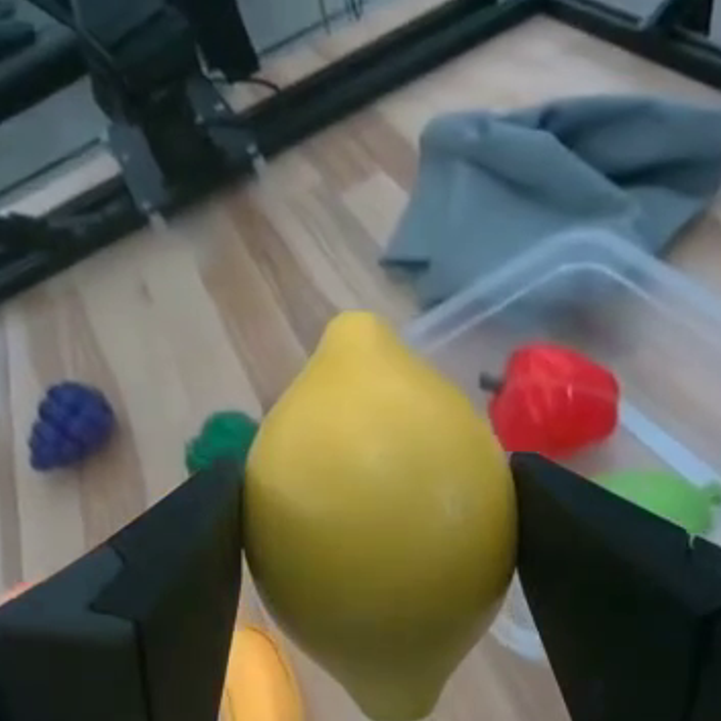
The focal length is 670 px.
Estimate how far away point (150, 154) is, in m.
0.640
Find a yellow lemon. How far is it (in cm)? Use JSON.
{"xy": [376, 513], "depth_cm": 8.8}
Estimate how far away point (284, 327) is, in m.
0.475
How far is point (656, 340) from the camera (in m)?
0.370
